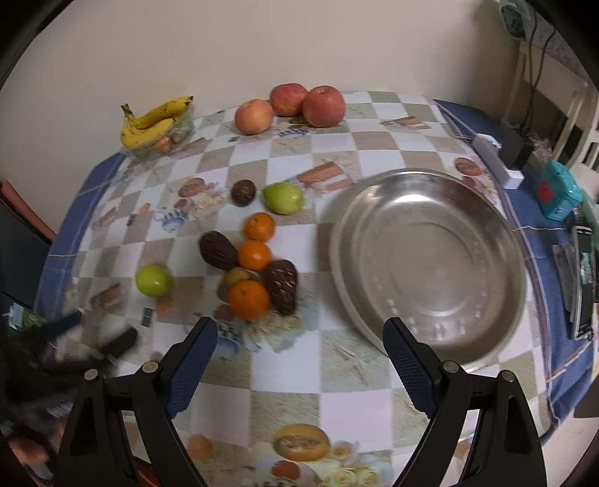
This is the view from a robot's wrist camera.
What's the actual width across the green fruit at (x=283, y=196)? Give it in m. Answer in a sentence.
The green fruit at (x=283, y=196) measures 0.046 m across.
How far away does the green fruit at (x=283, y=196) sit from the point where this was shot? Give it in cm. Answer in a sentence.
In camera coordinates, the green fruit at (x=283, y=196) has a depth of 25.6 cm.
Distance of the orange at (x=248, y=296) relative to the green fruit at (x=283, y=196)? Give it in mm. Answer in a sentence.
The green fruit at (x=283, y=196) and the orange at (x=248, y=296) are 120 mm apart.
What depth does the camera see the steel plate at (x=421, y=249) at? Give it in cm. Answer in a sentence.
The range from the camera to the steel plate at (x=421, y=249) is 23.6 cm.
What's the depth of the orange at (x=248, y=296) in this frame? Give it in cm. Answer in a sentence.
The range from the camera to the orange at (x=248, y=296) is 20.8 cm.
